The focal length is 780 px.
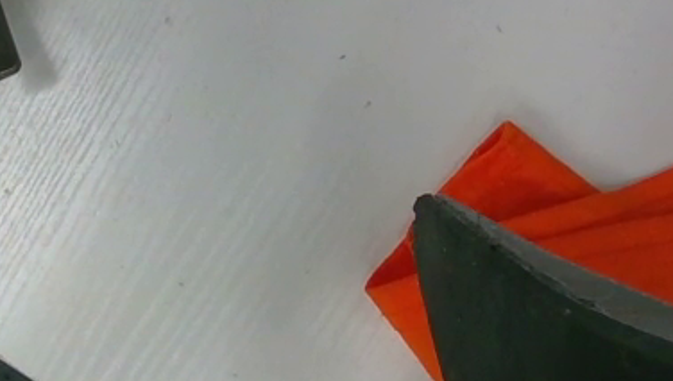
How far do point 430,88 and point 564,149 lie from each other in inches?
2.15

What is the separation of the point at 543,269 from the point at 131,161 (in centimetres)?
21.8

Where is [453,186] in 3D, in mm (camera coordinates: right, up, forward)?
(42, 2, 302)

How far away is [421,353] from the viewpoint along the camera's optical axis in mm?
292

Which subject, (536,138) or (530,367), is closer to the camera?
(530,367)

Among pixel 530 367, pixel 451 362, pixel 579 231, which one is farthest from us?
pixel 579 231

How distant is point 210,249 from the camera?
302 millimetres

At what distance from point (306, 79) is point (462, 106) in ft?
0.20

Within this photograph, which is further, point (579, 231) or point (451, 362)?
point (579, 231)

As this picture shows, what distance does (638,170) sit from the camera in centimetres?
31.3

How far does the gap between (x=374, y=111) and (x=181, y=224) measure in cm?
8.7

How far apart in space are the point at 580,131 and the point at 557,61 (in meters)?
0.03

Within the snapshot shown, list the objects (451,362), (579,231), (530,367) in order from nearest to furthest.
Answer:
(530,367) → (451,362) → (579,231)

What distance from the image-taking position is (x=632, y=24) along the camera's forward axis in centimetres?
31.3

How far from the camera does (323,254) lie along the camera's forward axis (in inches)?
12.02

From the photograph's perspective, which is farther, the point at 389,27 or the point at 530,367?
the point at 389,27

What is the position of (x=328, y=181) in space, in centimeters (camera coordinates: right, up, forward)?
(-0.4, 0.4, 30.5)

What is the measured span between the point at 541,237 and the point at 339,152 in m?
0.08

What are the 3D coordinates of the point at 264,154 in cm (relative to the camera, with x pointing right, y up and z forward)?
(-2.9, 1.4, 30.3)

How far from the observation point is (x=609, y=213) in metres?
0.30

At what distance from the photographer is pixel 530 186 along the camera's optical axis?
300 millimetres

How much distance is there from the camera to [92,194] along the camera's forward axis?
0.977 ft

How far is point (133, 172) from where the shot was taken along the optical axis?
29.9 centimetres
